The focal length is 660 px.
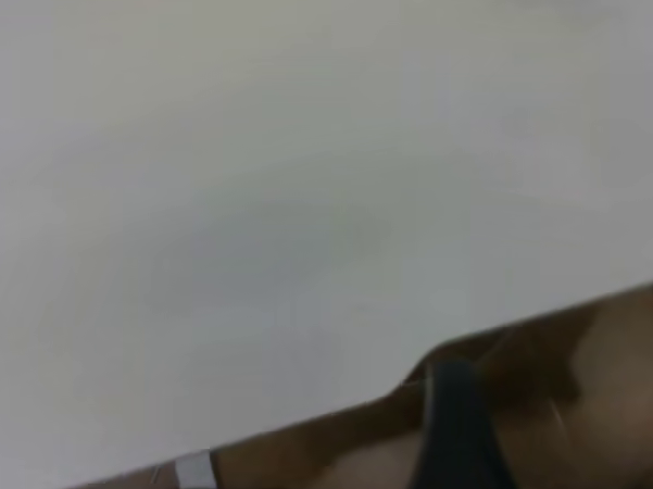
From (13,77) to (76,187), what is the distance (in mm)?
113

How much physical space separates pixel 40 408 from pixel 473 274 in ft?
1.008

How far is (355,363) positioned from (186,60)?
0.278 meters

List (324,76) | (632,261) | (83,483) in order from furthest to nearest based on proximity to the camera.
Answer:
(324,76), (632,261), (83,483)

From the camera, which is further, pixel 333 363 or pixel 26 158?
pixel 26 158

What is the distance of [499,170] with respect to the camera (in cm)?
50.1

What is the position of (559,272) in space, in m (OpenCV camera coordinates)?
(0.165, 0.020, 0.471)

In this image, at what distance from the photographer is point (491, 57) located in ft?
1.755

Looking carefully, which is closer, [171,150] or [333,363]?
[333,363]

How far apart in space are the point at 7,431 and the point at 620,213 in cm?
45.0

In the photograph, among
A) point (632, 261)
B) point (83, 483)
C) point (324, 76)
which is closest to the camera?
point (83, 483)

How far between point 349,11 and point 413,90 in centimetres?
9.1

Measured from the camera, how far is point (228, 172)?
1.657 feet

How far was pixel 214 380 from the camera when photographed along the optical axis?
17.78 inches

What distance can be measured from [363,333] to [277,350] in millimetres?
60

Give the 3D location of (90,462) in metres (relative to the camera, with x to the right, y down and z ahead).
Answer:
(-0.152, 0.141, 0.435)

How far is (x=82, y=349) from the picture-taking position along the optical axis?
46.0 cm

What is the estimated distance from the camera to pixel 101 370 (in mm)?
455

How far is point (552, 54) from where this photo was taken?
21.03 inches

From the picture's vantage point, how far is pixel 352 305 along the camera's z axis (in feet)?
1.533

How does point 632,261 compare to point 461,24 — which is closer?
point 632,261

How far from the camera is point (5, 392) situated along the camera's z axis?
45.1cm

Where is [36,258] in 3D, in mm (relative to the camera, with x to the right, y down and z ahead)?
(-207, 10, 484)
